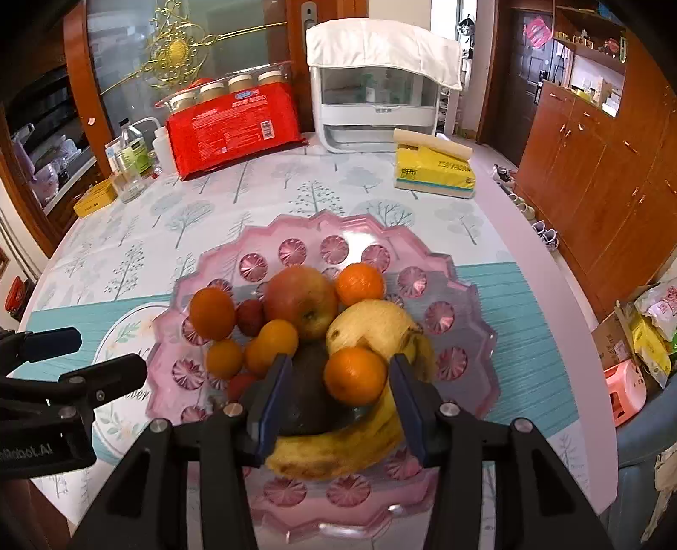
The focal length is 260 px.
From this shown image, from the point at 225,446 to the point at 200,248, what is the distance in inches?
13.58

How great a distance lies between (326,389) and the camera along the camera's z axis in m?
0.167

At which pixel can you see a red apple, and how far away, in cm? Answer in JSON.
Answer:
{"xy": [303, 298], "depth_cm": 20.5}

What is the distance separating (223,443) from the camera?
60 millimetres

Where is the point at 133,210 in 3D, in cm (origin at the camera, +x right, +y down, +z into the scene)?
(-46.6, -15.6, 44.7)

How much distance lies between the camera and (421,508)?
0.315 ft

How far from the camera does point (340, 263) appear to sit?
0.872ft

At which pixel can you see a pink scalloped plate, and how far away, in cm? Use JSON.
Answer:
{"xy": [339, 223], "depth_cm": 26.2}

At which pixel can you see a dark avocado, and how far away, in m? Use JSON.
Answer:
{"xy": [305, 399], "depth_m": 0.161}

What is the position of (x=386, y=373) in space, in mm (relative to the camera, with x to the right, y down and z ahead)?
(31, 63, 157)

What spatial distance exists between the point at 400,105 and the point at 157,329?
52.3 centimetres

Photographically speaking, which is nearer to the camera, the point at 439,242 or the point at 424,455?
the point at 424,455

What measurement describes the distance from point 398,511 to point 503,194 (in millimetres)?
524

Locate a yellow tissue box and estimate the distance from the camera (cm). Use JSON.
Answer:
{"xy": [433, 172], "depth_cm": 37.9}

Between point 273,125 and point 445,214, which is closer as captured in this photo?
point 445,214

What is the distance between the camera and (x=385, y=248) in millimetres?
251

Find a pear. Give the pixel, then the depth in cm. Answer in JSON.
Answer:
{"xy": [373, 321], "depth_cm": 18.3}

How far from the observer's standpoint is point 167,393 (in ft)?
0.504

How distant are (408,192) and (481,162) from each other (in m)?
2.400

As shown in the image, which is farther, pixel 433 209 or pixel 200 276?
pixel 433 209

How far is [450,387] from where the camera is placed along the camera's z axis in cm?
17.0

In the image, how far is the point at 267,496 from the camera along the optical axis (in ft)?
0.387

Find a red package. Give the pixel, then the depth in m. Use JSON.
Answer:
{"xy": [233, 125], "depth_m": 0.455}
